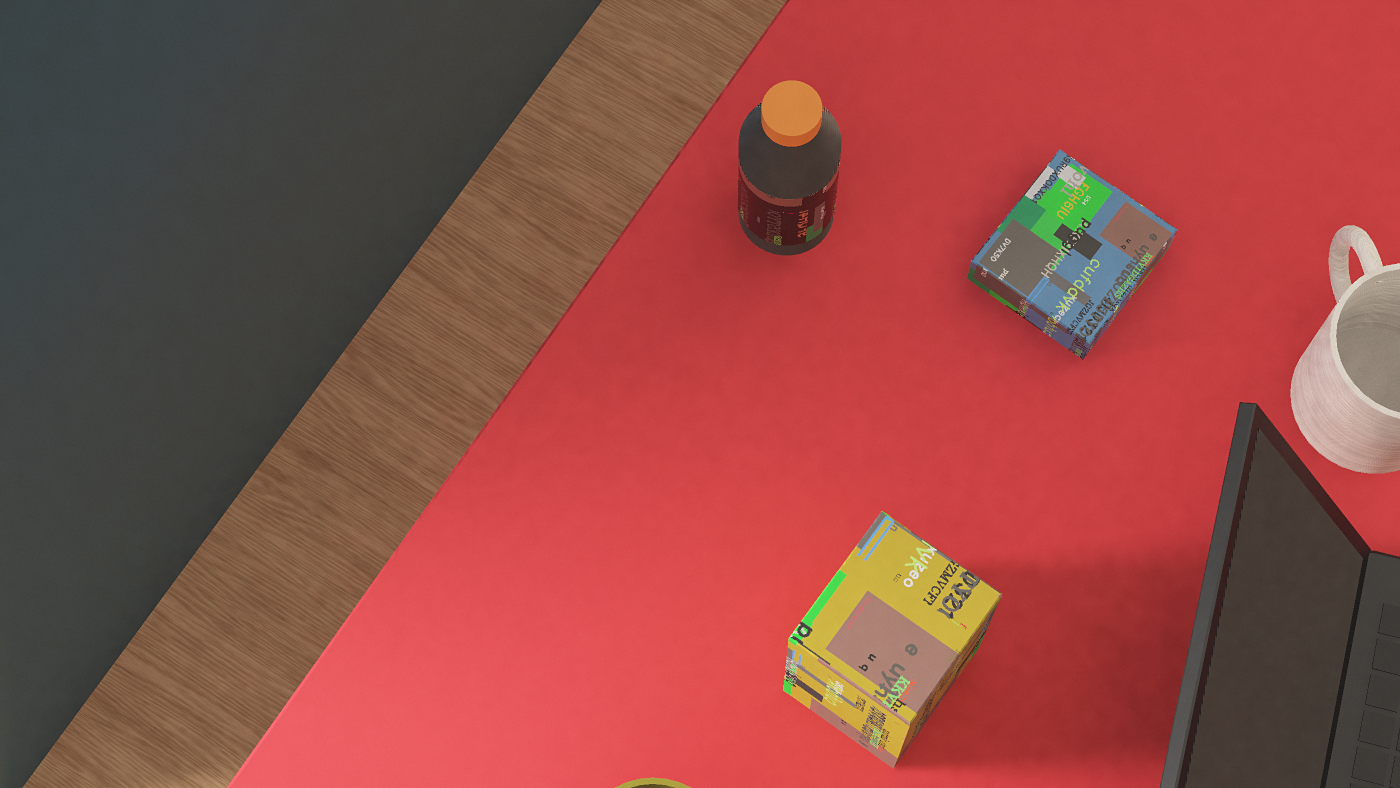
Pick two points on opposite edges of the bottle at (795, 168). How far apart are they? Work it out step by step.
True size ≈ 5.1 cm
Edges: (738, 164), (838, 171)
Size in the image = √((838 − 738)² + (171 − 164)²) = 100 px
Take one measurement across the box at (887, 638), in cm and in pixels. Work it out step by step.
True size ≈ 7.7 cm
Edges: (822, 592), (952, 684)
Size in the image = √((952 − 822)² + (684 − 592)²) = 159 px
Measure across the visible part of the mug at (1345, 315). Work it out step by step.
True size ≈ 12.5 cm
Edges: (1345, 226), (1345, 467)
Size in the image = 467 − 226 = 241 px
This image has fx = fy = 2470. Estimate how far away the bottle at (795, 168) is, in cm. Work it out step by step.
Depth = focal length × true size / size in the image = 2470 × 5.1 / 100 = 126.0 cm
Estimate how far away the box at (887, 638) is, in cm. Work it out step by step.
Depth = focal length × true size / size in the image = 2470 × 7.7 / 159 = 119.6 cm
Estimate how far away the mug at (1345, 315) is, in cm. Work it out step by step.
Depth = focal length × true size / size in the image = 2470 × 12.5 / 241 = 128.1 cm
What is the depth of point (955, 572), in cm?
115.4
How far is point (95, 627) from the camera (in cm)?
197.8
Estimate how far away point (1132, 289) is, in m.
1.303
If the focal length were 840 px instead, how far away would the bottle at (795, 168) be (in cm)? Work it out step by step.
Depth = focal length × true size / size in the image = 840 × 5.1 / 100 = 42.8 cm
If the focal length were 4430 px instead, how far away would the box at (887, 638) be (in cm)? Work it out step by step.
Depth = focal length × true size / size in the image = 4430 × 7.7 / 159 = 214.5 cm
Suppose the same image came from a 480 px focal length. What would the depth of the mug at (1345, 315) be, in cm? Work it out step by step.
Depth = focal length × true size / size in the image = 480 × 12.5 / 241 = 24.9 cm
